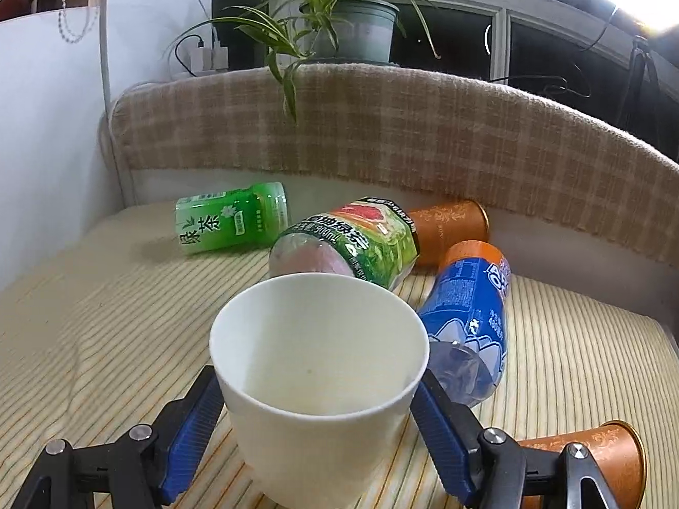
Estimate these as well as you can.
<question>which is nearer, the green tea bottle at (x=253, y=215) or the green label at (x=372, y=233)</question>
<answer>green label</answer>
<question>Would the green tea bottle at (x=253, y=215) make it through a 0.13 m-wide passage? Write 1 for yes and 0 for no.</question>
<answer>1</answer>
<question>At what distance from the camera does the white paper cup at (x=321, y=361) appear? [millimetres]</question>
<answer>146</answer>
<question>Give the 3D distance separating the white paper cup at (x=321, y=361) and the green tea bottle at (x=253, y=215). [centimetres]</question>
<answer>20.7</answer>
